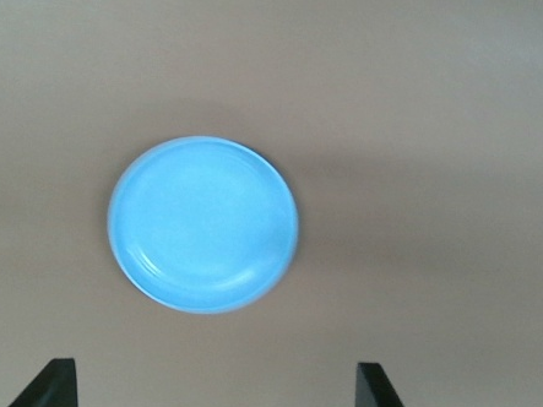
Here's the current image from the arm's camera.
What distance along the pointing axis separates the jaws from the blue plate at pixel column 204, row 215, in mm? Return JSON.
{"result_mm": 360}

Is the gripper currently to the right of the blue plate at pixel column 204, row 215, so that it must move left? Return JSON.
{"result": true}

